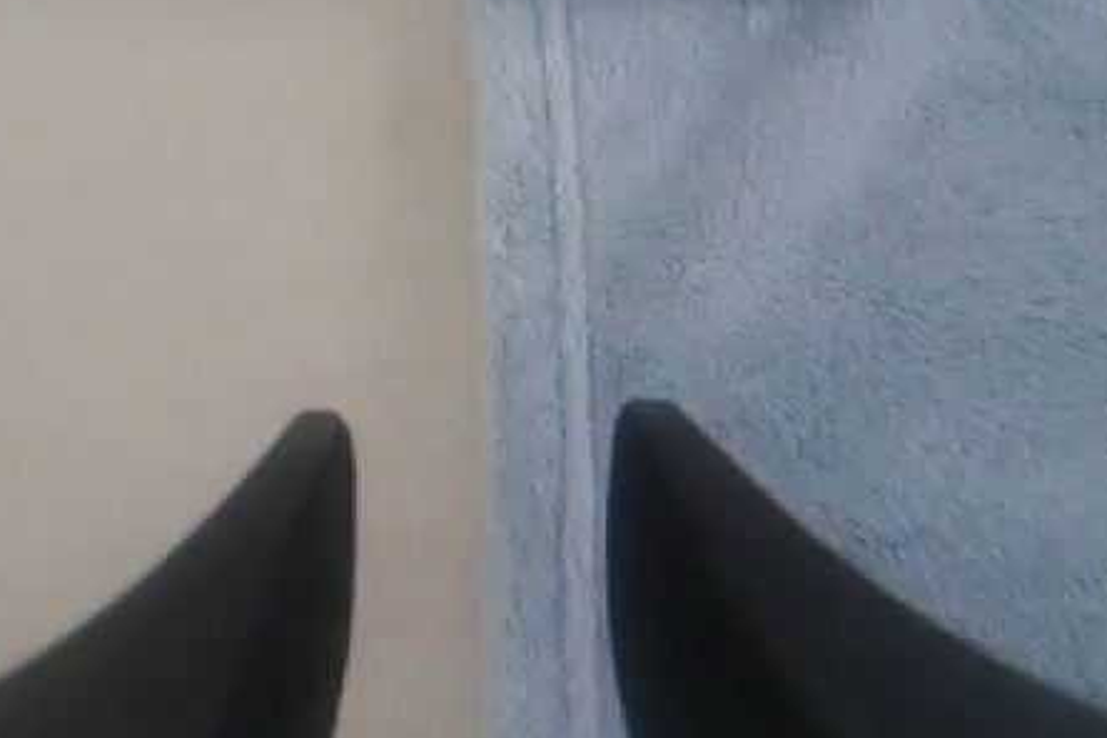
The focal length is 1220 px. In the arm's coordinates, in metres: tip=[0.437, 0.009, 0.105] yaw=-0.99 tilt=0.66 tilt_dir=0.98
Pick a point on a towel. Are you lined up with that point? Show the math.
Towel: pixel (886, 305)
Where the gripper would land if lowered vertically: (686, 540)
Error right in the image ≈ 0.041 m
Error up in the image ≈ 0.045 m
Image right, in the arm's axes = (cos(yaw), sin(yaw)) = (cos(-0.99), sin(-0.99)) = (0.549, -0.836)
Image up, in the arm's axes = (-sin(yaw), cos(yaw)) = (0.836, 0.549)
Move = error right × image right + error up × image up = 0.041 × (0.549, -0.836) + 0.045 × (0.836, 0.549) = (0.060, -0.010) m
New position = tip + move = (0.437, 0.009) + (0.060, -0.010) = (0.497, -0.001) m
Distance to move = √(0.060² + (-0.010)²) = 0.061 m
Lined up (within 0.02 m)? 0.061 ≥ 0.02, so no
